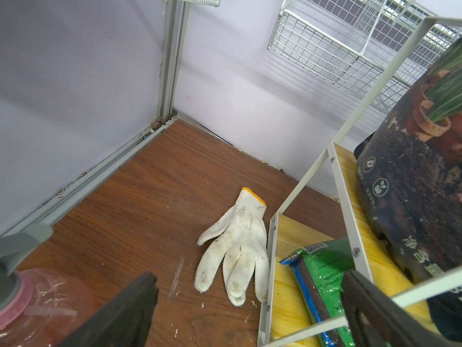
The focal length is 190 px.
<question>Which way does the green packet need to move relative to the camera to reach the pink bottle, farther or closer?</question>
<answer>closer</answer>
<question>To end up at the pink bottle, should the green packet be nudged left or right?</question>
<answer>left</answer>
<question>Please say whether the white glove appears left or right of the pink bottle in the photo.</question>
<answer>right</answer>
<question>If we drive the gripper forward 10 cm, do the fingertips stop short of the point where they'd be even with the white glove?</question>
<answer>yes</answer>
